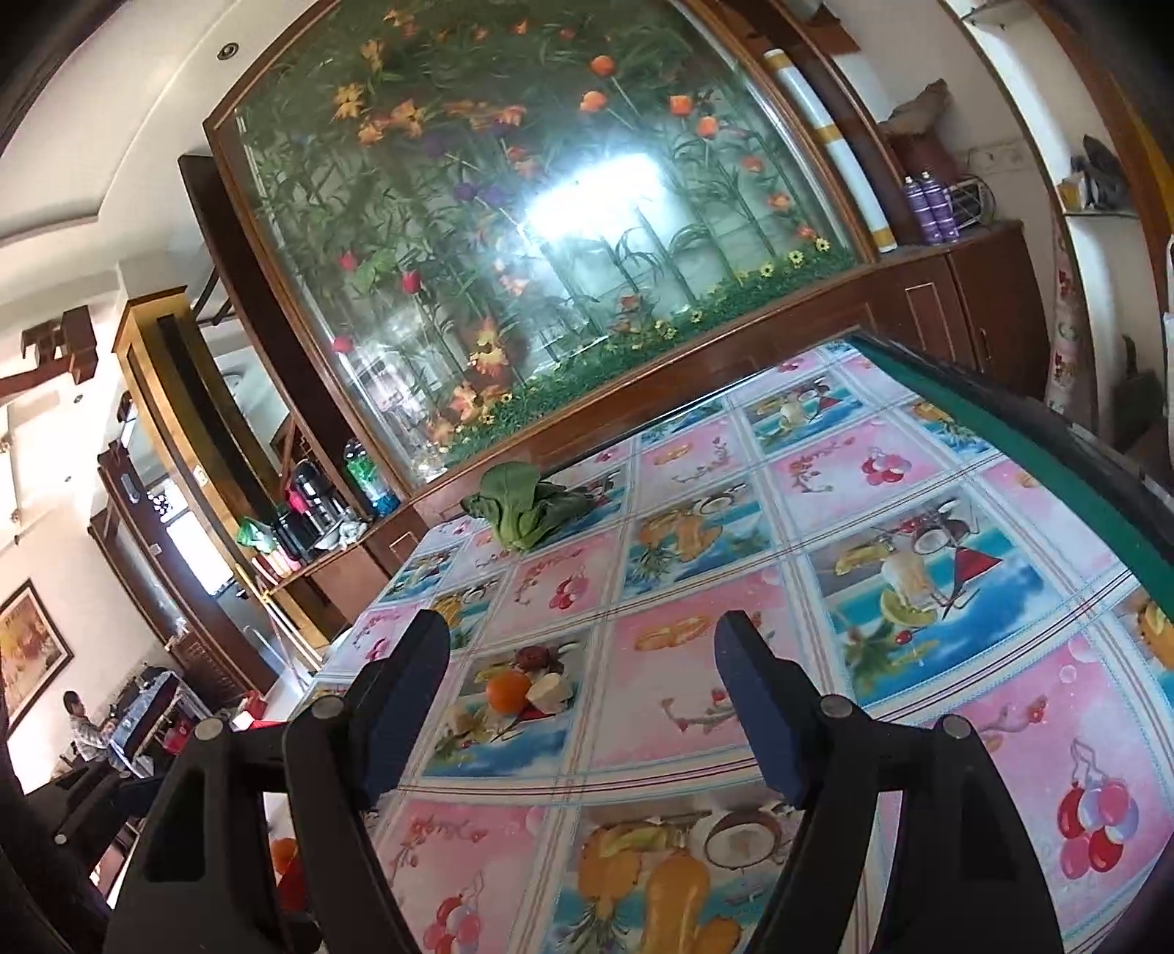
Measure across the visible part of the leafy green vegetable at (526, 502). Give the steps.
Physical size ≈ 10.7 cm
Edge pixels: (490, 469), (556, 530)
Size in pixels = √((556 - 490)² + (530 - 469)²) = 90 px
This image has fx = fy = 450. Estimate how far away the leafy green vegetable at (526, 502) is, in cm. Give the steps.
Distance from the camera = focal length · physical size / size in pixels = 450 · 10.7 / 90 = 53.5 cm
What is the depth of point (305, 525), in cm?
167.0
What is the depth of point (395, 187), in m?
1.161
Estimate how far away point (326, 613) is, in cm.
200.9
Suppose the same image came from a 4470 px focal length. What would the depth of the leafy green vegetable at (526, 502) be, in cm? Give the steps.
Distance from the camera = focal length · physical size / size in pixels = 4470 · 10.7 / 90 = 531.4 cm
